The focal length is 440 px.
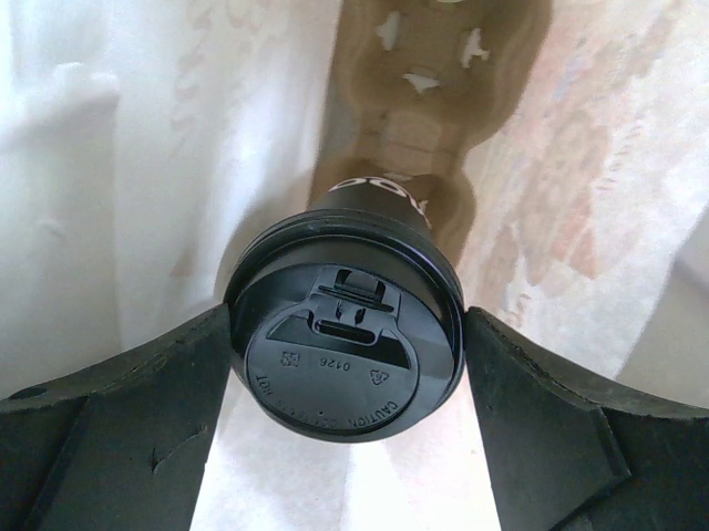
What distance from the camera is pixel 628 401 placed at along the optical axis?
70 mm

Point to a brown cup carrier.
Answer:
[427, 100]

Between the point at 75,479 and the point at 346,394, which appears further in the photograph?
the point at 346,394

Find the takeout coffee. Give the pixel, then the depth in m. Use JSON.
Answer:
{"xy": [346, 358], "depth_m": 0.137}

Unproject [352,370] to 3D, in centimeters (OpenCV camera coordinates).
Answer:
(-0.3, 3.4, 13.9)

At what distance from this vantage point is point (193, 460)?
0.115 metres

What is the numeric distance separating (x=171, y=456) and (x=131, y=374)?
2.7 cm

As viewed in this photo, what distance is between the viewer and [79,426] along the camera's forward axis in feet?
0.228

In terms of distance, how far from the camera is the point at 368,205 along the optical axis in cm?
16.4

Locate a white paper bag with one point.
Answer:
(134, 166)

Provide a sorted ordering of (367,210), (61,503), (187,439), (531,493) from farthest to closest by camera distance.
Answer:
1. (367,210)
2. (187,439)
3. (531,493)
4. (61,503)

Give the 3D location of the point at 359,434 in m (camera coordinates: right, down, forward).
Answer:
(-0.001, 0.060, 0.152)

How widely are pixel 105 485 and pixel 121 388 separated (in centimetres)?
1.7

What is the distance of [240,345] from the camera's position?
139mm

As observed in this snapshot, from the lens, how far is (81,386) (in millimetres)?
80

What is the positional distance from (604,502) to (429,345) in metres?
0.069

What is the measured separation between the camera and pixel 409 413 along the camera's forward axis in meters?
0.142

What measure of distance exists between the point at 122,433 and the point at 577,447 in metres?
0.081

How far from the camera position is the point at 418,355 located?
0.134 m

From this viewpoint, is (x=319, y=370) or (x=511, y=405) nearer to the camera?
(x=511, y=405)
